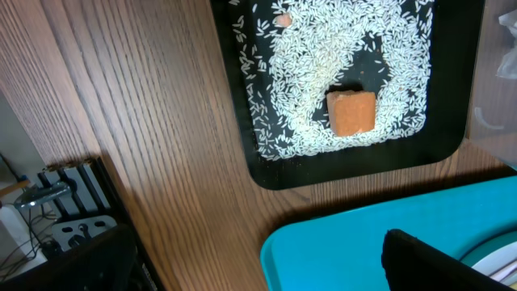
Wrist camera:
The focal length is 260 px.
Left or right of the gripper: the teal plastic serving tray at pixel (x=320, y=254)?
Answer:
right
After going 12 centimetres forward, am I still short of the teal plastic serving tray? (Y/N)
Answer:
Y
What up/down adjustment of the end effector, in its own frame, centers it on the teal plastic serving tray? Measure in cm. A rough figure will do. Spell it out.
Answer:
down nineteen centimetres
